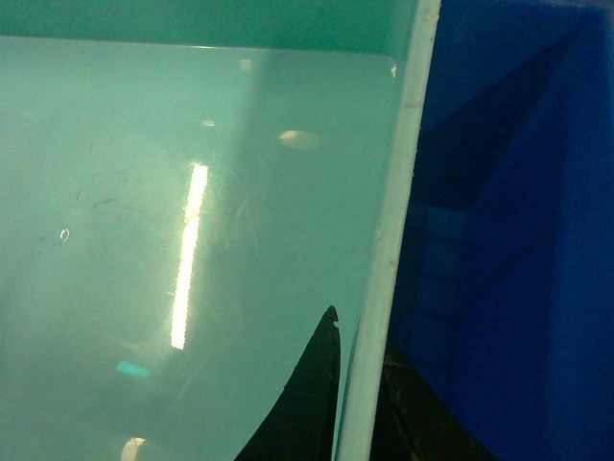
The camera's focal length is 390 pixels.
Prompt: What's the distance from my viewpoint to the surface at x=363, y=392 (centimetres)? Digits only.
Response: 6.9

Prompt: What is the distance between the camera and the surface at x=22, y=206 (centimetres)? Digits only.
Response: 18.4

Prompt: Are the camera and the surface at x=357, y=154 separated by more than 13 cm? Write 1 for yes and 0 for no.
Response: 1

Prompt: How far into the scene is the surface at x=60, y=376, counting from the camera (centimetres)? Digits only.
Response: 16.0

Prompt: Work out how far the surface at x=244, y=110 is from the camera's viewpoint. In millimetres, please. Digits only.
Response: 175

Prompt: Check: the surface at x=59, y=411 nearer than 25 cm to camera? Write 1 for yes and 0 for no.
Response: 1

